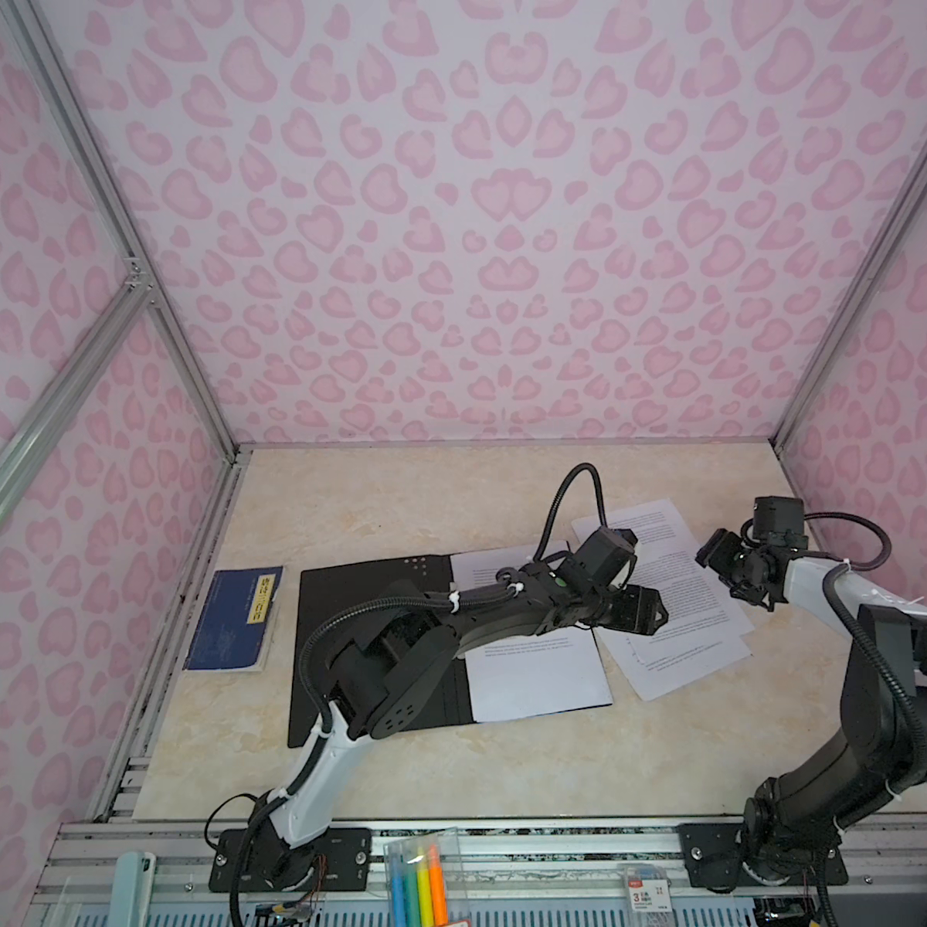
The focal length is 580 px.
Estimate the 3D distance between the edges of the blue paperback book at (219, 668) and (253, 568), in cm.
17.6
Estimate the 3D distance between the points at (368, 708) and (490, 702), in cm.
38.1
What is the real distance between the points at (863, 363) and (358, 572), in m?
0.970
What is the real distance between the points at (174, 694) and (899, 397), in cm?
125.2
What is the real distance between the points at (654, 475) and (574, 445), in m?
0.177
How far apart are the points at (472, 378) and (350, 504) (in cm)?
34.7
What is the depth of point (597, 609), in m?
0.778
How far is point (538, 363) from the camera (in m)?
1.118
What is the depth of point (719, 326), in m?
1.056
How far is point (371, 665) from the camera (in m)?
0.546
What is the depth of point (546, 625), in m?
0.689
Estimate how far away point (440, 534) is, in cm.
109.1
